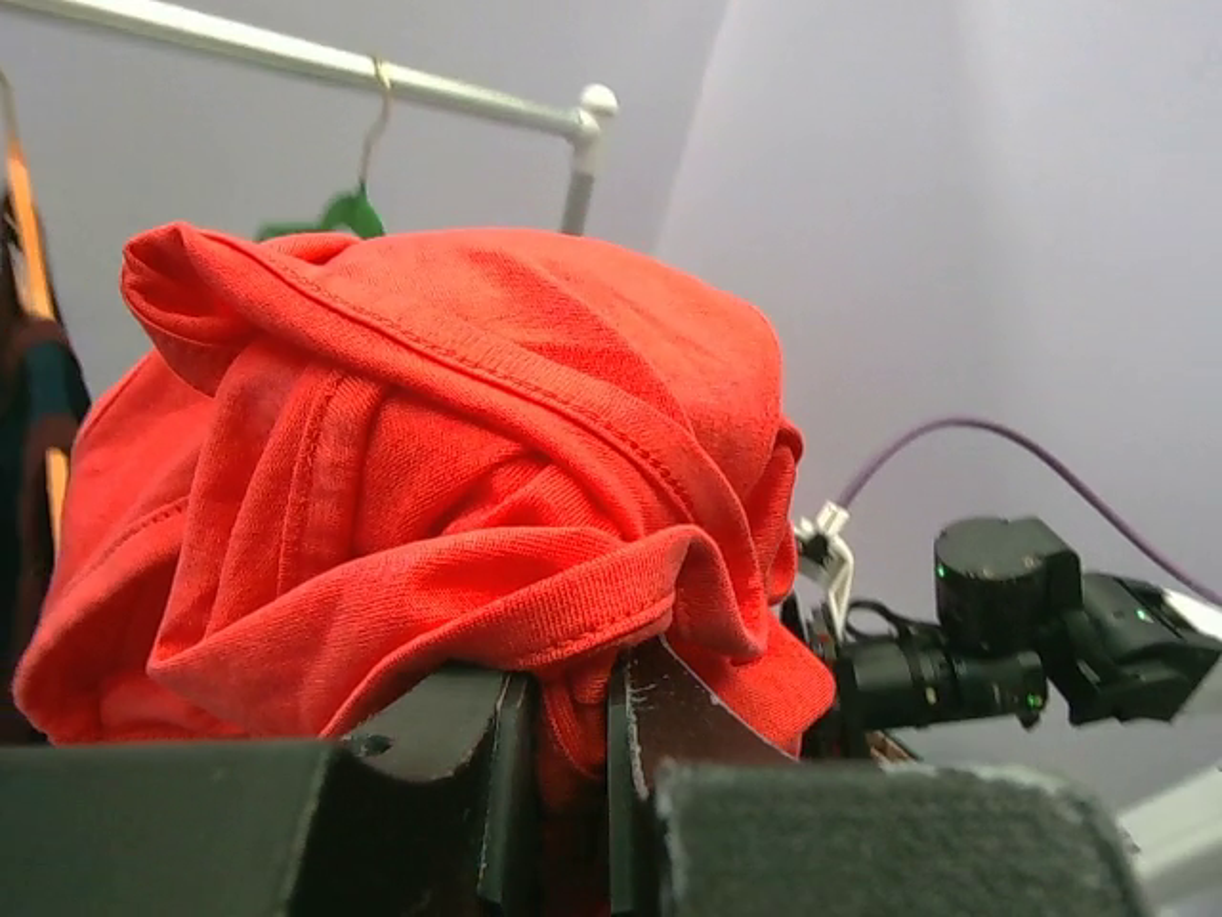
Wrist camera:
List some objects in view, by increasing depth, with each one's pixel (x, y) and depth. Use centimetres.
1. green clothes hanger: [354, 213], 49.0 cm
2. white clothes rack: [583, 127], 58.9 cm

